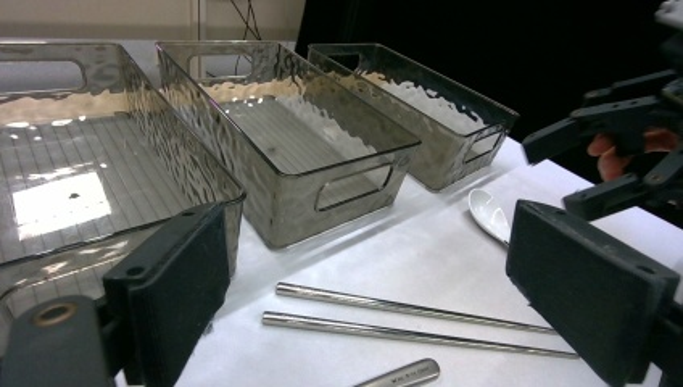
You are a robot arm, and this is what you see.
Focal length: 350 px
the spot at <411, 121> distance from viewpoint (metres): 0.39
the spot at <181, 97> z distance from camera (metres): 0.35
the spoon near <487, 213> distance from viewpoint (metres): 0.39
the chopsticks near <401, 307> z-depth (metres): 0.26
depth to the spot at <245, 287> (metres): 0.25
